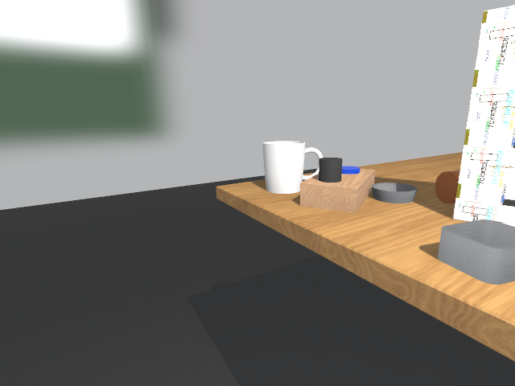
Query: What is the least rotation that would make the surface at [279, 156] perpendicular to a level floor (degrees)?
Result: 2 degrees
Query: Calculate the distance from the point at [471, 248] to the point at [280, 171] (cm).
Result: 34.1 centimetres
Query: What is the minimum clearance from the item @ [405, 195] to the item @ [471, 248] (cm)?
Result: 17.1 centimetres
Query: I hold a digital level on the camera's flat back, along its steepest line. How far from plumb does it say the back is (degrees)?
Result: 14 degrees
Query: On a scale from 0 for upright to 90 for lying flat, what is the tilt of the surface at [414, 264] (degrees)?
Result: 90 degrees
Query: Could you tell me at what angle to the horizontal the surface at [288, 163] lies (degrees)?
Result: 87 degrees
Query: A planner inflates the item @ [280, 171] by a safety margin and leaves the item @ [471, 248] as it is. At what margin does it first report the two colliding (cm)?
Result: 29.6 centimetres
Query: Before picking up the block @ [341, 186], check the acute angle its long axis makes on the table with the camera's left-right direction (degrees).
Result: 61 degrees
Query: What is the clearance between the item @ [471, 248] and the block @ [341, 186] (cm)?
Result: 15.0 centimetres
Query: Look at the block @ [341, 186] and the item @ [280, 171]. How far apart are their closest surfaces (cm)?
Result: 0.6 centimetres
